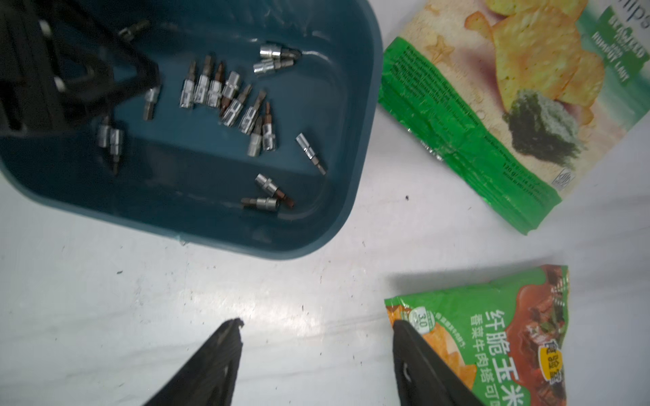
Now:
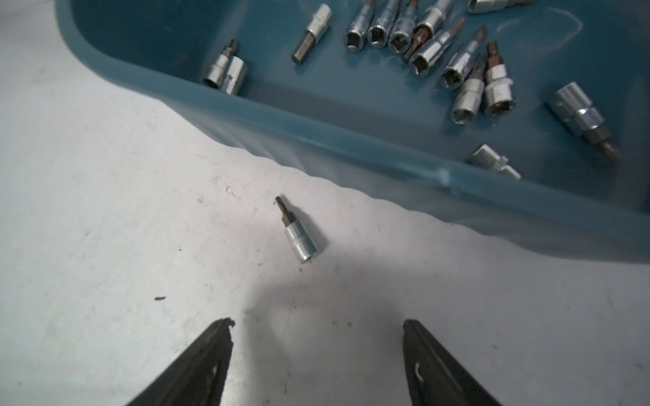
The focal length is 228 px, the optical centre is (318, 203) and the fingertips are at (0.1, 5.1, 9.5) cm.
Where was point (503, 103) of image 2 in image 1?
[270, 149]
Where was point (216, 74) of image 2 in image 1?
[105, 143]
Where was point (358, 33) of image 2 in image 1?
[185, 98]
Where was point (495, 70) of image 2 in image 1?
[267, 127]
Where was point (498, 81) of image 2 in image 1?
[268, 135]
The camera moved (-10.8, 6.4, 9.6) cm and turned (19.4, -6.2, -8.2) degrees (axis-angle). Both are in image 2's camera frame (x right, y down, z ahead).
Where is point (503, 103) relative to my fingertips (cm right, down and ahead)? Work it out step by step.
Same point in image 1: (270, 149)
Lens distortion: small
With the camera's turn undone = (270, 149) rotated by (-19.4, 6.2, 8.2) degrees = (299, 223)
Disparity in x = 299 - 503 = -204 px
Pixels from centre = 299 - 318 = -19 px
Depth = (focal length × move right - pixels from centre × move ahead) / disparity = (228 × (-10.8) - (-19) × 9.6) / (-204) = (-2462.4 - (-182.4)) / (-204) = -2280 / (-204) = 11.2 cm
Right of the camera ≈ 9.1 cm
Down from the camera ≈ -4.6 cm
From the fingertips = (right, down, depth) - fingertips = (9.1, -4.6, 11.2) - (0.1, 5.1, 9.5) = (9.0, -9.7, 1.7) cm
Would closing now pinch that exact spot? no
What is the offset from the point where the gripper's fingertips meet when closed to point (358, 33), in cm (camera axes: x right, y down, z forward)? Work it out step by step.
Same point in image 1: (185, 98)
Lens distortion: small
With the camera's turn undone = (185, 98) rotated by (-19.4, 6.2, 8.2) degrees = (236, 171)
Disparity in y = 171 - 33 = 138 px
Pixels from centre = 171 - 203 = -32 px
Depth = (focal length × move down - pixels from centre × move ahead) / disparity = (228 × 6.4 - (-32) × 9.6) / 138 = (1459.2 - (-307.2)) / 138 = 1766.4 / 138 = 12.8 cm
Right of the camera ≈ 2.2 cm
Down from the camera ≈ -8.9 cm
From the fingertips = (right, down, depth) - fingertips = (2.2, -8.9, 12.8) - (0.1, 5.1, 9.5) = (2.1, -14.0, 3.3) cm
Would closing now pinch that exact spot? no
